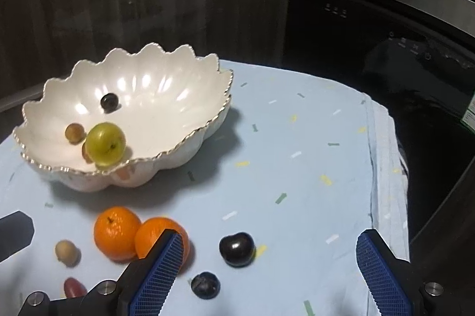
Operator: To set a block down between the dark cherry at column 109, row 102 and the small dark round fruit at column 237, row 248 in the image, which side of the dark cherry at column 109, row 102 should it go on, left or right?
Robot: right
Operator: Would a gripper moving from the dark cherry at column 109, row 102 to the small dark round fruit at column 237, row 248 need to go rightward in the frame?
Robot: yes
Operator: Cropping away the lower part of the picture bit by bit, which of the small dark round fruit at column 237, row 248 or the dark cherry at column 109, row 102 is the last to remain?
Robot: the dark cherry
